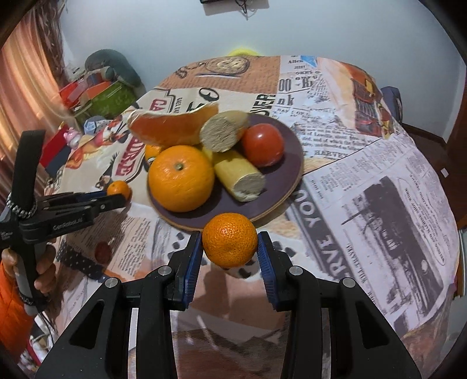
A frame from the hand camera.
Prompt: Teleop here, how wide is the large orange at (x=180, y=177) so I can set the jaws?
Response: approx. 6.3 centimetres

Prompt: Depth estimate for the large orange at (x=180, y=177), please.
Response: approx. 15.3 centimetres

Prompt: Quick check: how far is the orange wedge at (x=164, y=131) from the dark round plate at (x=284, y=175)?
Response: approx. 12.9 centimetres

